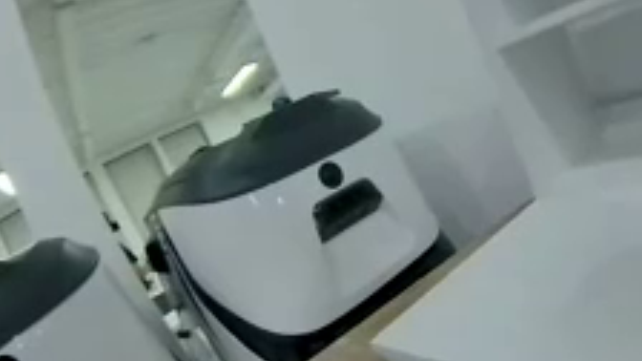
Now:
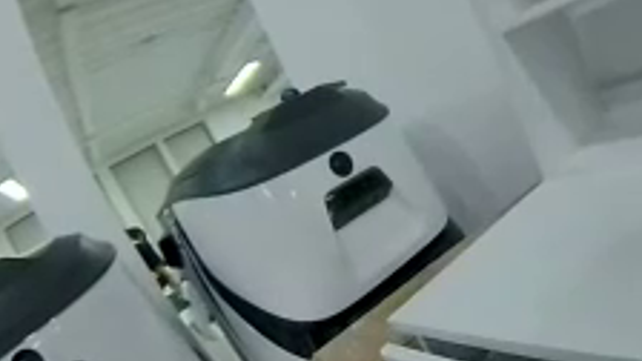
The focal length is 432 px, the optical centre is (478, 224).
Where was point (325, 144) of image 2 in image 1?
[316, 154]
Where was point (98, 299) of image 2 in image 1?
[80, 305]
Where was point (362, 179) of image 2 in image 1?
[352, 190]
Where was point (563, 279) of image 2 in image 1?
[552, 306]
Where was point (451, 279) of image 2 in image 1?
[440, 295]
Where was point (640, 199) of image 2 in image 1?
[634, 223]
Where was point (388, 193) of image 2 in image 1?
[378, 206]
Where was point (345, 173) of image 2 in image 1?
[334, 184]
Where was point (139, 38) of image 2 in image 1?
[136, 37]
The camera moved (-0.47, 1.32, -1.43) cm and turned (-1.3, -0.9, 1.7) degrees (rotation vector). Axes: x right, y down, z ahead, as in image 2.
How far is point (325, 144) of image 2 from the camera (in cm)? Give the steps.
Same point in image 1: (316, 154)
Lens distortion: too large to triangulate
Depth by eye: about 86.0 cm
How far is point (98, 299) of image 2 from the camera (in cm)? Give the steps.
Same point in image 1: (80, 305)
Lens distortion: too large to triangulate
Depth by eye: about 59.9 cm
